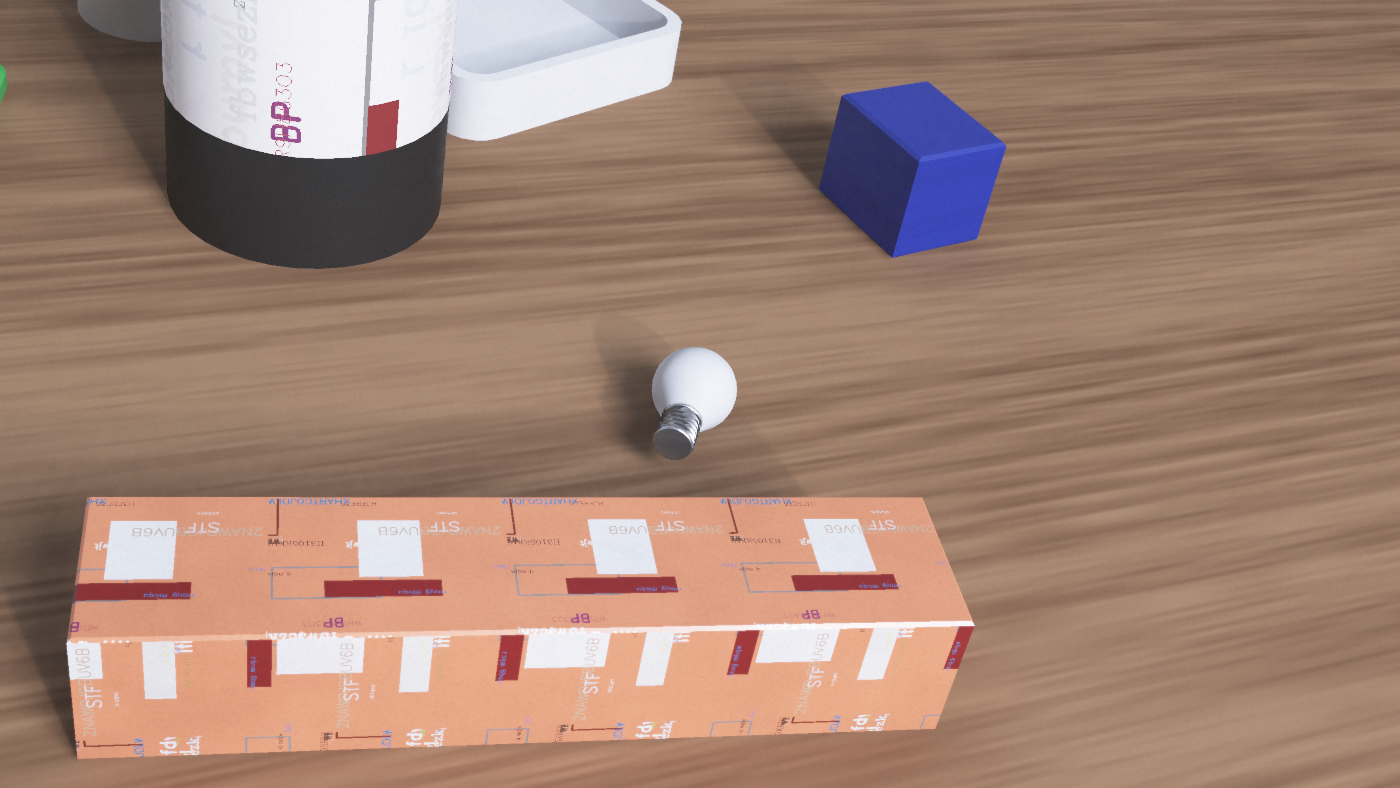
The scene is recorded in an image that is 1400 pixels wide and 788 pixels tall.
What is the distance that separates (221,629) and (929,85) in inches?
13.66

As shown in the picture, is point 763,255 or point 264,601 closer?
point 264,601

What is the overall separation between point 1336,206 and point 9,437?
0.498 metres

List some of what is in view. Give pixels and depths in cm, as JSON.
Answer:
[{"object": "block", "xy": [910, 167], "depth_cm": 56.4}]

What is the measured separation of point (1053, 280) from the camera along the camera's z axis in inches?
23.30

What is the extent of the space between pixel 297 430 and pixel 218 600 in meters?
0.110

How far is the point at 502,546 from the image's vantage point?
38.8 centimetres

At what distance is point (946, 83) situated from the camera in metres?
0.698

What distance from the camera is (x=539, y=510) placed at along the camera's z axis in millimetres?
399

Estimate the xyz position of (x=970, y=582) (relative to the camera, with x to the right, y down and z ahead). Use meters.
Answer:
(0.074, 0.052, 0.462)

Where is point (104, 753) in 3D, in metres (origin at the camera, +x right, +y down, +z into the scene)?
(-0.130, 0.079, 0.369)

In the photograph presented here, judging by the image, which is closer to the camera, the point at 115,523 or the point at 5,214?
the point at 115,523

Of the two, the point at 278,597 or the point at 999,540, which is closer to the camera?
the point at 278,597

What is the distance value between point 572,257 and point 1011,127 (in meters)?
0.217

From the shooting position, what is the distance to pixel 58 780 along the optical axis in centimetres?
36.5

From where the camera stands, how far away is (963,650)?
0.400 metres

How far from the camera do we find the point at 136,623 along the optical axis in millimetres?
352

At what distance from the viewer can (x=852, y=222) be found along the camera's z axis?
0.600 m
